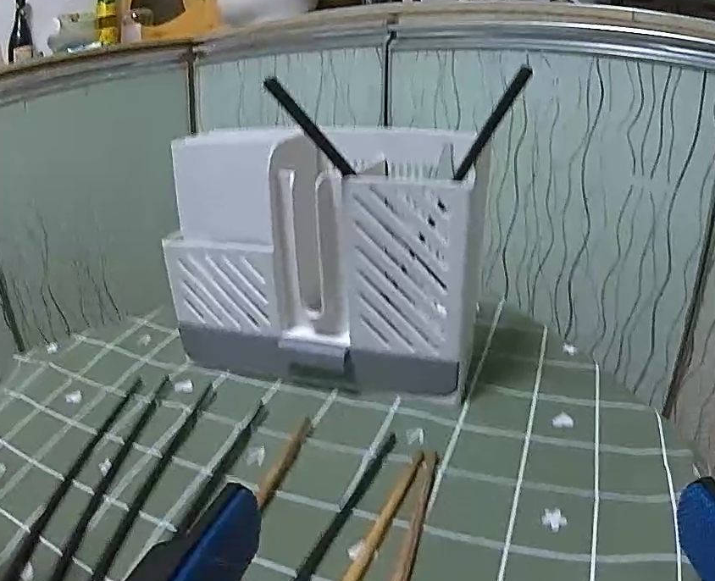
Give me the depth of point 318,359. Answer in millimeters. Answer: around 374 mm
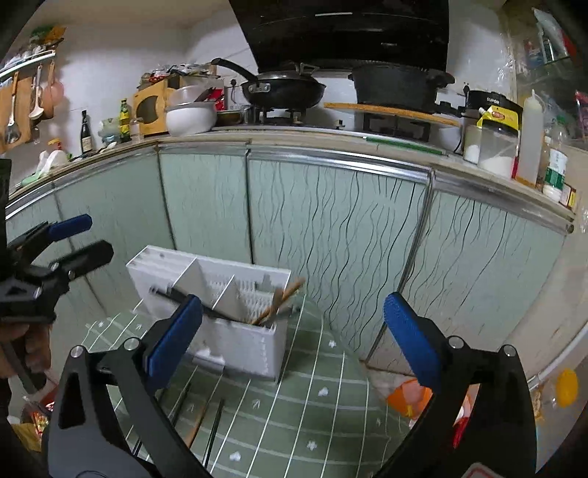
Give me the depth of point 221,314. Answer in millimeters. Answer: around 240 mm
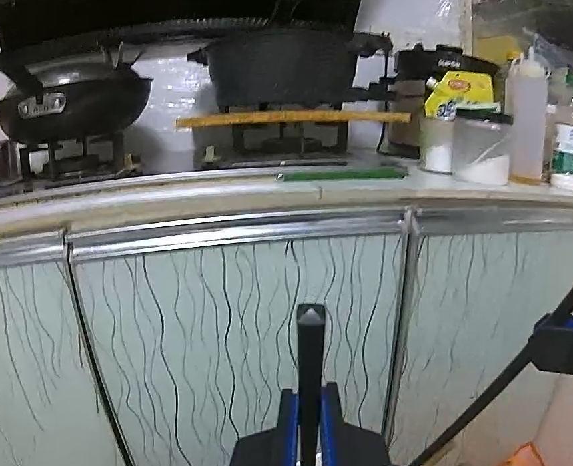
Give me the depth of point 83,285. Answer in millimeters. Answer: around 482 mm
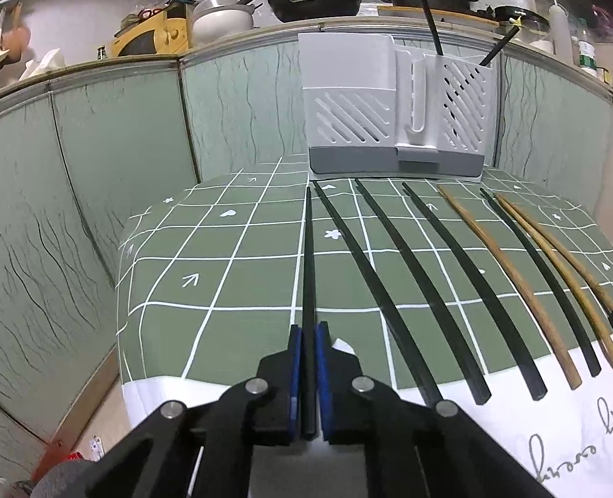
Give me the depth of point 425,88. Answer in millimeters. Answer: around 251 mm
